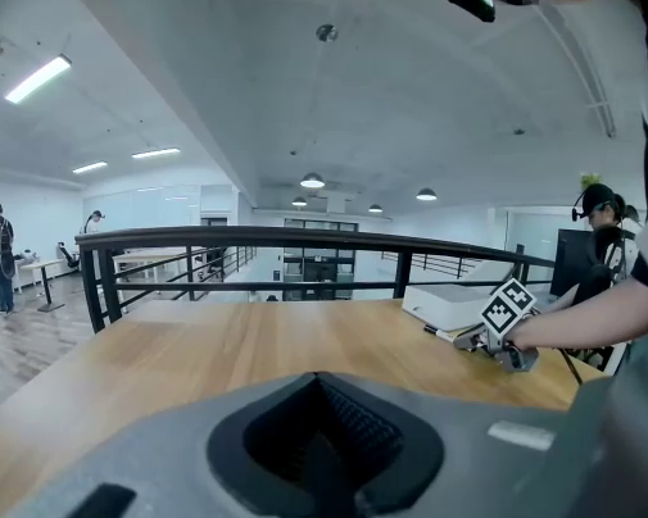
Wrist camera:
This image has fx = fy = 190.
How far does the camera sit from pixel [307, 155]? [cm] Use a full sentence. The range from the camera to pixel [307, 155] is 523.3 cm.
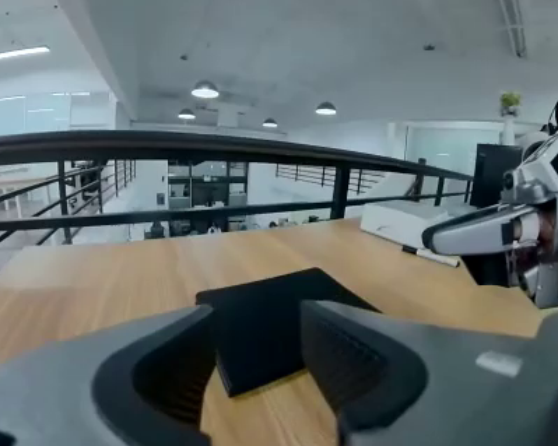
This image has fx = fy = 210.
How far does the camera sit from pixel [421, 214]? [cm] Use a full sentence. The range from the camera to pixel [421, 214] is 55.5 cm.
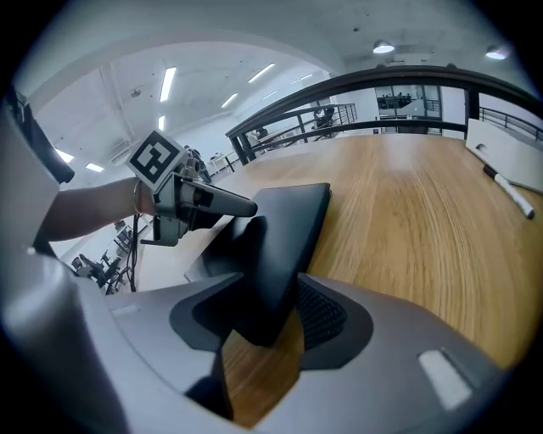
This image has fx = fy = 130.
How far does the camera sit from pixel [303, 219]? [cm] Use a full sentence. The range from the camera to pixel [303, 219] is 14.0 cm.
